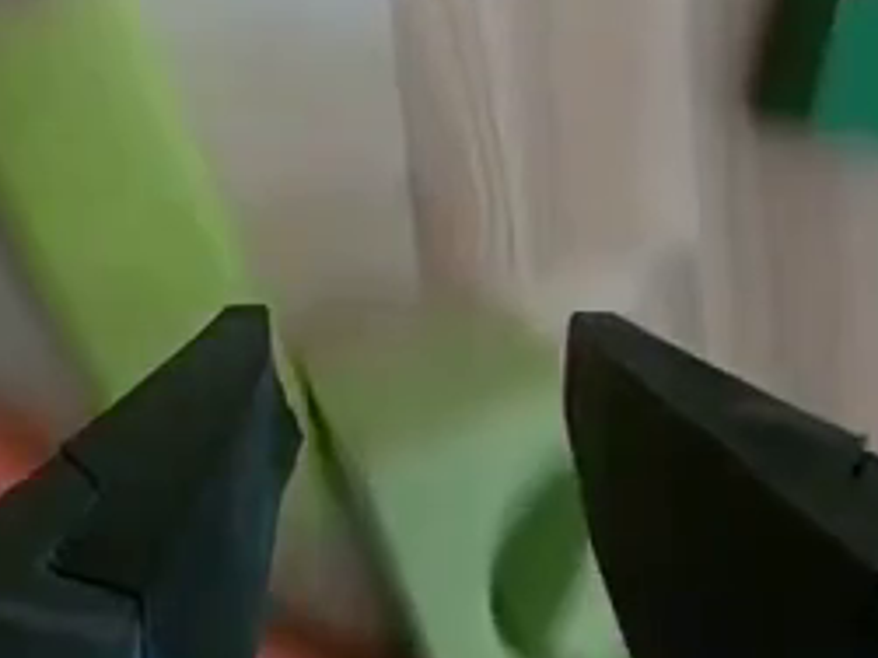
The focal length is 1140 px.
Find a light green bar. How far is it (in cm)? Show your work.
Pixel: (92, 187)
Edge pixels: (4, 229), (194, 139)
Size in the image = sqrt((194 - 4)^2 + (229 - 139)^2) = 210 px
Actual size ≈ 2.4 cm
Depth = focal length * actual size / size in the image = 1140 * 2.4 / 210 = 13.0 cm
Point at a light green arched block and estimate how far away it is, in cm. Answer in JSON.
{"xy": [477, 526], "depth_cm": 13.5}
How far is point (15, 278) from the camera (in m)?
0.147
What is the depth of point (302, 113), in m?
0.151
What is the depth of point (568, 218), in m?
0.163
